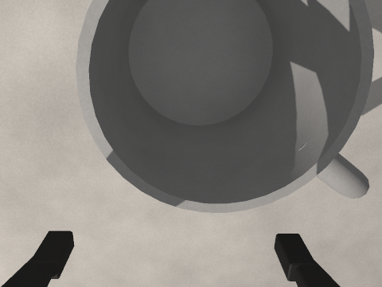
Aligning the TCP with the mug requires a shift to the right.
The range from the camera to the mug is 15 centimeters.
